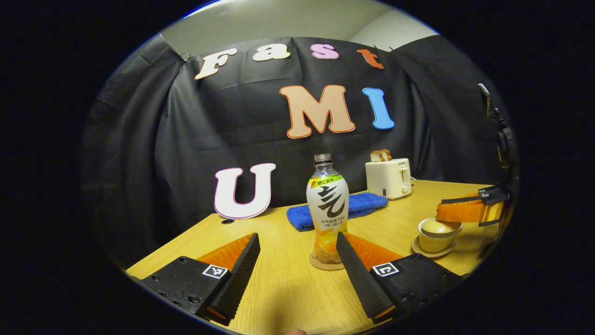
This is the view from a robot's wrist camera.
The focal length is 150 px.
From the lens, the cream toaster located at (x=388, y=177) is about 0.472 m away.
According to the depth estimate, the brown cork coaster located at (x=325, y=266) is 0.196 m from the camera.
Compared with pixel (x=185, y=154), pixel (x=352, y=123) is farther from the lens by 0.167 m.
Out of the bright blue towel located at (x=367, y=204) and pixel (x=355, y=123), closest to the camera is the bright blue towel located at (x=367, y=204).
